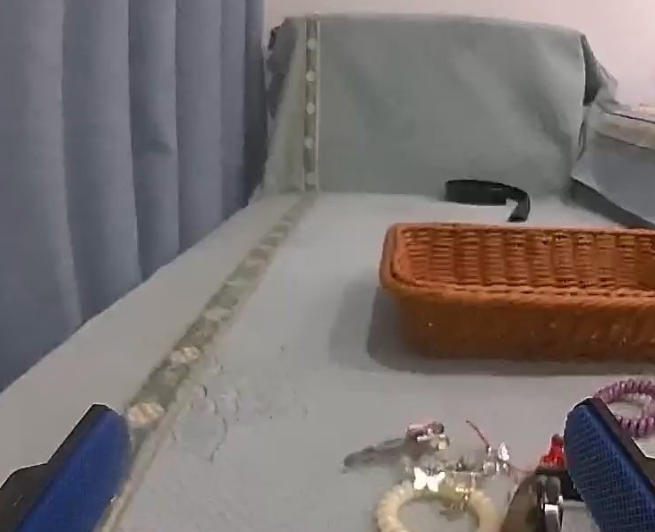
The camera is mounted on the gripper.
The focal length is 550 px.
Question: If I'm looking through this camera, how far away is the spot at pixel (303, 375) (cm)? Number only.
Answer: 42.7

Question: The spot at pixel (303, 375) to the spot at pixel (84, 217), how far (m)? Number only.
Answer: 0.418

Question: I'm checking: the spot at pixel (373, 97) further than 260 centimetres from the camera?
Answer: No.

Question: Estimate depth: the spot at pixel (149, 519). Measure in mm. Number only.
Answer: 264

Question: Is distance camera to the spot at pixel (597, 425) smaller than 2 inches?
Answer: No.

